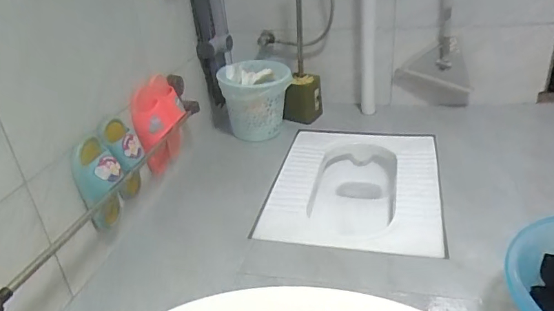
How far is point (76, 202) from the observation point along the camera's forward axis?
86.5cm

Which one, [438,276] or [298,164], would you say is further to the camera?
[298,164]

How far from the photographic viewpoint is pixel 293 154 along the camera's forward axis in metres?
1.376

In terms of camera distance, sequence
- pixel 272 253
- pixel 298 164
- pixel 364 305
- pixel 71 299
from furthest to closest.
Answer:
1. pixel 298 164
2. pixel 272 253
3. pixel 71 299
4. pixel 364 305

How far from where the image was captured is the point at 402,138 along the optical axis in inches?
56.16

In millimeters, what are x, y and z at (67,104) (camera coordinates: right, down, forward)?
(-483, -117, 1019)

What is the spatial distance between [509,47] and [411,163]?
1.828 feet

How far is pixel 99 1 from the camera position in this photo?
3.326ft

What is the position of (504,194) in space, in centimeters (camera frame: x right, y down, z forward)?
(65.0, 11.2, 126.7)

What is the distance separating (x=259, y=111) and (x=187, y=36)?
314 millimetres

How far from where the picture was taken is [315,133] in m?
1.498

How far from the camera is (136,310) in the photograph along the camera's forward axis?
33.18 inches

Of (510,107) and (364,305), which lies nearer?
(364,305)

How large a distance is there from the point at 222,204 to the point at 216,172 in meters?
0.168

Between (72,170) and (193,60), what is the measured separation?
645 mm

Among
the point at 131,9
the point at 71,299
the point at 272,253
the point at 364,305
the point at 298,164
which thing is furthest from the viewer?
the point at 298,164

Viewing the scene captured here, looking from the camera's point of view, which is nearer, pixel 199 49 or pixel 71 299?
pixel 71 299

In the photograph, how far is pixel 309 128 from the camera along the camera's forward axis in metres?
1.533

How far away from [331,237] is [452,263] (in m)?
0.257

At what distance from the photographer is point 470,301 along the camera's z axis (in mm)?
808

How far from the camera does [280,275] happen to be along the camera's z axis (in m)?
0.895

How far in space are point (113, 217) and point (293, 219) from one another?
42.0 centimetres

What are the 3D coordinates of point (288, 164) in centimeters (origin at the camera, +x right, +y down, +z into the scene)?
(3.4, 2.6, 132.9)
